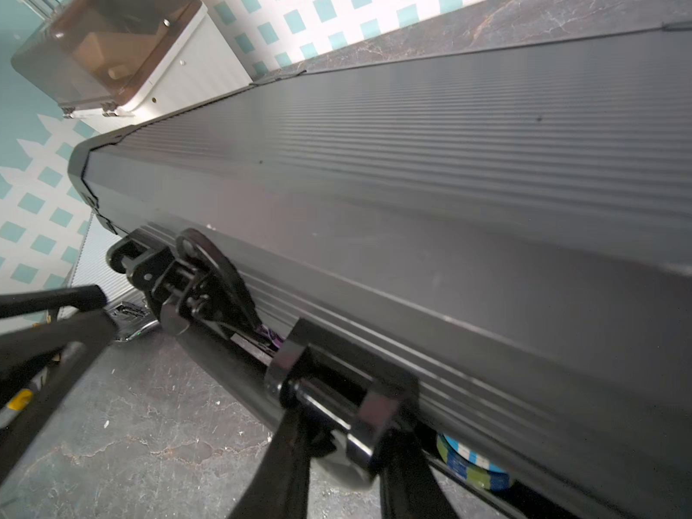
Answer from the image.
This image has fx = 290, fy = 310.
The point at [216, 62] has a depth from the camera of 43.2 centimetres.
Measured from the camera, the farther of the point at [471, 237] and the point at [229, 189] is the point at [229, 189].
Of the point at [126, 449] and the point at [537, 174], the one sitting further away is the point at [126, 449].
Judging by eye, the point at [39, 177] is 56.9 centimetres from the camera.
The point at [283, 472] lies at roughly 6.4 centimetres from the camera.
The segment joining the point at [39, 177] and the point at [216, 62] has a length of 45.8 centimetres.
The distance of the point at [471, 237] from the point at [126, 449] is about 41.1 centimetres.
